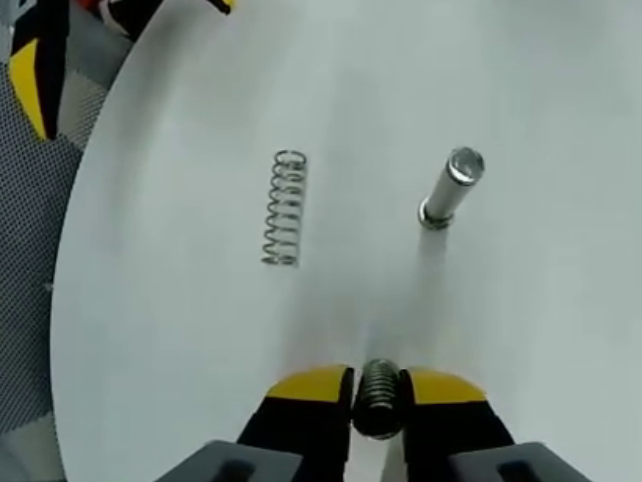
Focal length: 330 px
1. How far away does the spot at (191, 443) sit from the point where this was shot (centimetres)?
It's about 14.5 cm away.
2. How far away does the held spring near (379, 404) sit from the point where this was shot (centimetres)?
It's about 9.5 cm away.
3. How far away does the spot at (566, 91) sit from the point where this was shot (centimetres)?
It's about 14.3 cm away.
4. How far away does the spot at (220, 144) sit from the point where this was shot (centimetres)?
It's about 17.2 cm away.
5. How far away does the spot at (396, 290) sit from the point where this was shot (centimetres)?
It's about 14.2 cm away.
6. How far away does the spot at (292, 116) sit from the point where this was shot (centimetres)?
It's about 16.7 cm away.
